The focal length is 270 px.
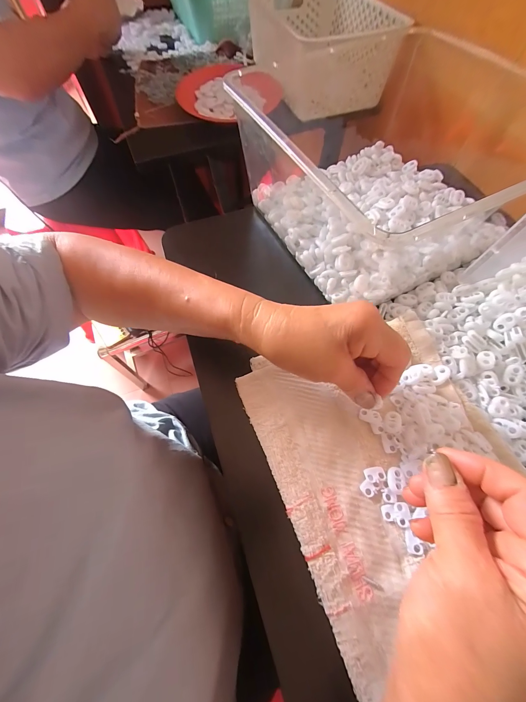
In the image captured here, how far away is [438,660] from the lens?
0.117 m

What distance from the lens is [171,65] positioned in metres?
0.609

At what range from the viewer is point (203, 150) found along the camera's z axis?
0.491m

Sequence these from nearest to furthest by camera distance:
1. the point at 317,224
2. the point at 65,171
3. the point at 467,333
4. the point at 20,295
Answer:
the point at 20,295, the point at 467,333, the point at 317,224, the point at 65,171

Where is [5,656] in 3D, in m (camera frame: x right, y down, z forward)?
(-0.115, 0.137, 0.122)

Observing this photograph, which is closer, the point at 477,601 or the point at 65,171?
the point at 477,601

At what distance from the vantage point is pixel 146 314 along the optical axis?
261mm

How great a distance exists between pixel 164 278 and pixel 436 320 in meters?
0.290

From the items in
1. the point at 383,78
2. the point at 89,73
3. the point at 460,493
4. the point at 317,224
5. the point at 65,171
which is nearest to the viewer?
the point at 460,493

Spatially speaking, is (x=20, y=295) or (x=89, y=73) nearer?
(x=20, y=295)

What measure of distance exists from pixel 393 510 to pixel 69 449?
258 millimetres

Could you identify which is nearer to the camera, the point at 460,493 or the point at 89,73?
the point at 460,493

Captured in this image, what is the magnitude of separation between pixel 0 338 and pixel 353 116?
67.8 centimetres

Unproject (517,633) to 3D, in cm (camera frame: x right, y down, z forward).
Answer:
(9.9, 11.0, 10.6)

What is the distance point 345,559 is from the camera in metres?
0.216

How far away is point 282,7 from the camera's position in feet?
1.950

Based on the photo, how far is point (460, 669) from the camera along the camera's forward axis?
0.113 meters

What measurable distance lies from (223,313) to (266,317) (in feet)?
0.115

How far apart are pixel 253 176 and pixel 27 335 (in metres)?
0.329

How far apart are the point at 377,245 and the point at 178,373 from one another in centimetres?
91.3

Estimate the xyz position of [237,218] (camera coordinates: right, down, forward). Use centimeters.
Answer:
(-3.8, -19.6, 40.3)

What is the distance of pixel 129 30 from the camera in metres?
0.698

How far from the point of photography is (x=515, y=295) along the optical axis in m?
0.293
